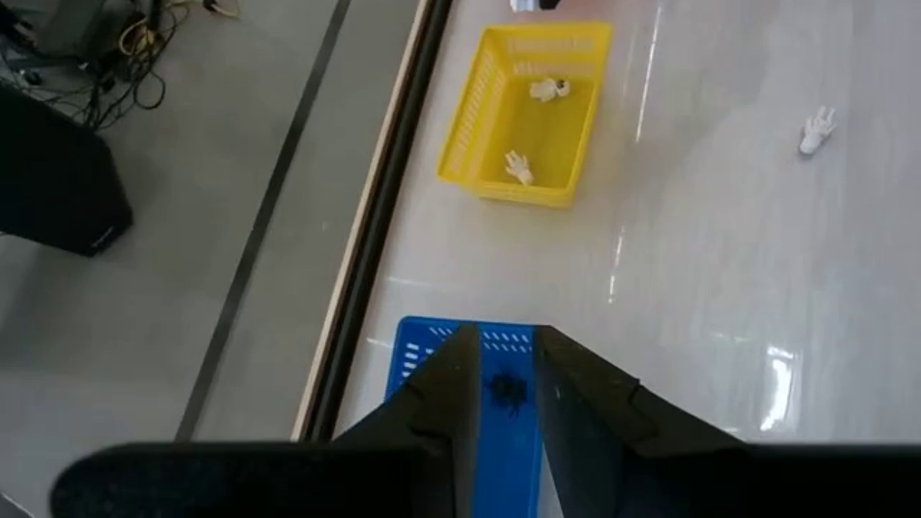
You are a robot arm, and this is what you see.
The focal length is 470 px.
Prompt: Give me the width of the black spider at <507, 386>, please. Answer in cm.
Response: 3.1

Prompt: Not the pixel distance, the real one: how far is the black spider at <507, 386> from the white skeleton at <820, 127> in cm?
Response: 29.2

